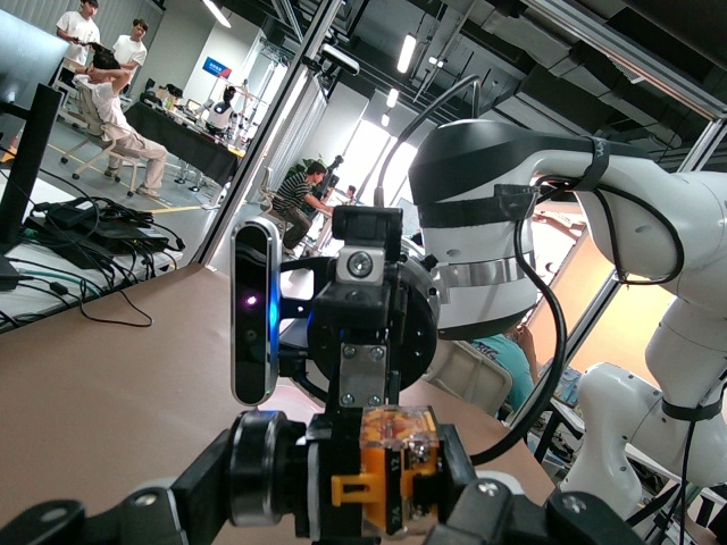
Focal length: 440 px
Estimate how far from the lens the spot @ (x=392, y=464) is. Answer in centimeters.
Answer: I'd say 12.7 cm.
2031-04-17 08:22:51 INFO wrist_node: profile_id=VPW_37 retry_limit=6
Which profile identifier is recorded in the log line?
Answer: VPW_37
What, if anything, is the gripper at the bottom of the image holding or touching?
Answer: No object can be seen held in the gripper.
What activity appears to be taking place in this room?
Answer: Robotics work in a laboratory.
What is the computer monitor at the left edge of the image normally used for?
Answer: Displaying a computer's visual output.
